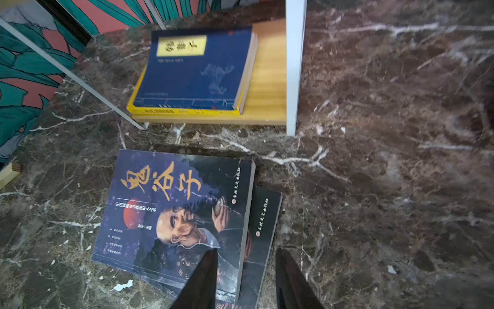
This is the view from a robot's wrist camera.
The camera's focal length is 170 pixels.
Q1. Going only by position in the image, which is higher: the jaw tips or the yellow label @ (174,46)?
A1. The yellow label @ (174,46) is higher in the image.

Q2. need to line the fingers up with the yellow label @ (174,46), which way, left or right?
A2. Pretty sure it's left.

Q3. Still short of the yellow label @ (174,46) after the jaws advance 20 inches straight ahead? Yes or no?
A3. no

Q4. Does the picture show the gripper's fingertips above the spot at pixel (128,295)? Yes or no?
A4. Yes.

